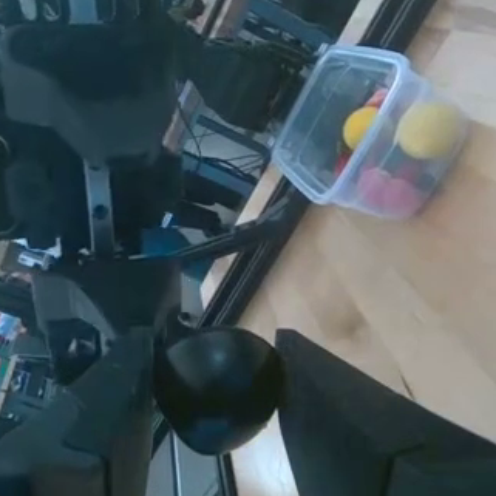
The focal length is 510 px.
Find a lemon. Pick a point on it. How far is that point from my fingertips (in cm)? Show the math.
Where the fingertips would meet: pixel (227, 352), depth ≈ 10.9 cm
Lemon: pixel (430, 127), depth ≈ 36.8 cm
Ahead = object depth - fingertip depth = 36.8 - 10.9 = 25.9 cm
Right of the fingertips ≈ 17.4 cm
Down from the fingertips ≈ -12.1 cm
Total distance = sqrt(ahead^2 + right^2 + down^2) = sqrt(25.9^2 + 17.4^2 + (-12.1)^2) = 33.5 cm
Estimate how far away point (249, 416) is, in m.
0.093
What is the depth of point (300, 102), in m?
0.508
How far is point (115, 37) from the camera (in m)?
0.171
